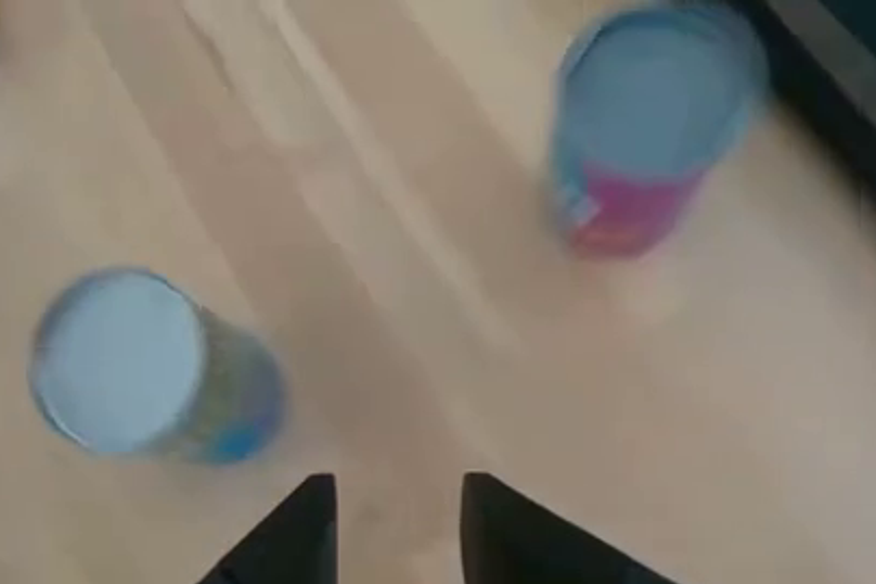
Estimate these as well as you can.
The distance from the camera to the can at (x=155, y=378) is 23.9 centimeters.
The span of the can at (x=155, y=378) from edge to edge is 6.0 centimeters.
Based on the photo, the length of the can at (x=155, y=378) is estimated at 10.1 centimeters.
